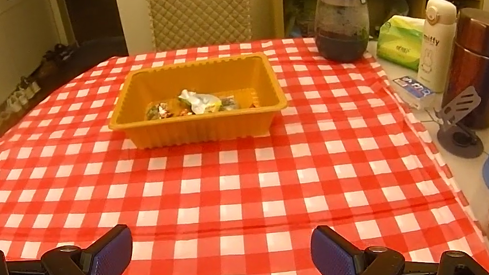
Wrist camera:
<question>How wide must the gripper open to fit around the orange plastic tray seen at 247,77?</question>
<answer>28 centimeters.</answer>
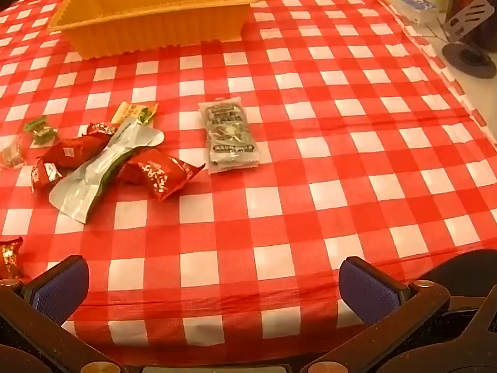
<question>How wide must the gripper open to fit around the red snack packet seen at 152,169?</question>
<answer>3 centimeters.</answer>
